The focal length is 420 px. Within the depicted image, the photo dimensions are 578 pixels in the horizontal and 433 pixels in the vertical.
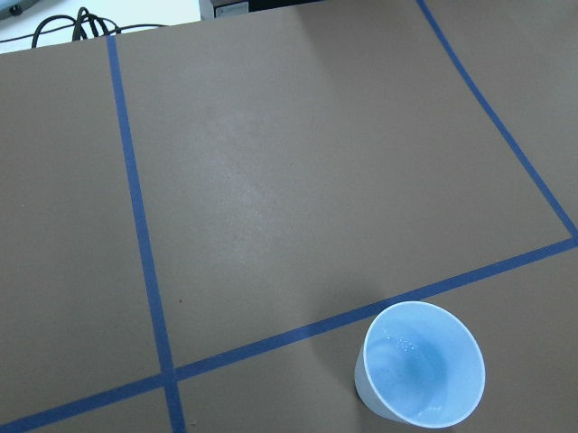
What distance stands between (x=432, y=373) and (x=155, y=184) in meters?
0.296

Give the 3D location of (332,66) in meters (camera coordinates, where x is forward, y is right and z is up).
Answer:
(0.500, 0.052, 0.179)

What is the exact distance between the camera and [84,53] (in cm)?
48.3

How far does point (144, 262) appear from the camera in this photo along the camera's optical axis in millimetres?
368

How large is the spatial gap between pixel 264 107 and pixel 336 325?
0.816 ft

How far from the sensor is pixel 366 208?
1.342ft

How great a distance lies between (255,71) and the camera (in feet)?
1.600

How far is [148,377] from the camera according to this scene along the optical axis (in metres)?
0.323

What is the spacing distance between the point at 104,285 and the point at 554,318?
15.56 inches

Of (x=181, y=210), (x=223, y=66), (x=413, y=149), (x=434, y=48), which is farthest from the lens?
(x=434, y=48)

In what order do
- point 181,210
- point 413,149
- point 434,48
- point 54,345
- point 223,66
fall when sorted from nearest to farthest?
point 54,345, point 181,210, point 413,149, point 223,66, point 434,48

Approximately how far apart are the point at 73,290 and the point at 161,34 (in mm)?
323

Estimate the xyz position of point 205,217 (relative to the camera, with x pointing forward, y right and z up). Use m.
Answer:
(0.393, -0.079, -0.003)

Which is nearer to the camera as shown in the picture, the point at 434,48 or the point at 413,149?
the point at 413,149

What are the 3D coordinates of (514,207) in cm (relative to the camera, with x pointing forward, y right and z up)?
(42.2, 22.8, 0.7)

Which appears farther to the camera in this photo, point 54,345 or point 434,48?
point 434,48

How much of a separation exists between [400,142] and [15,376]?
0.410 meters

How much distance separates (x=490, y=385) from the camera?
1.104ft

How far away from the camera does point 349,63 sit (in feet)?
1.655

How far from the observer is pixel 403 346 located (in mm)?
331

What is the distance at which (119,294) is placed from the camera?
1.159ft

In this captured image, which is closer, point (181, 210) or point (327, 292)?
point (327, 292)

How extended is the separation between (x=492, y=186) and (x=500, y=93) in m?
0.140
